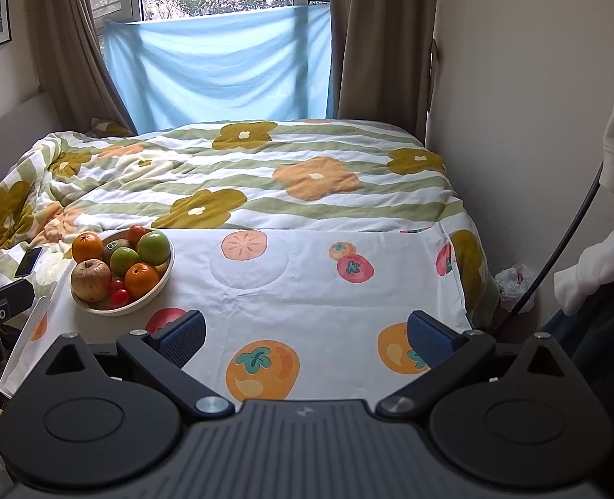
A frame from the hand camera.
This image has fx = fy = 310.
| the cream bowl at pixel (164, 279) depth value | 0.431 m. |
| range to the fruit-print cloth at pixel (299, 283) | 0.474 m. |
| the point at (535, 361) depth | 0.070 m. |
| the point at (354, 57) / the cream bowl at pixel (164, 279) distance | 1.344 m. |
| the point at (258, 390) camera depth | 0.347 m. |
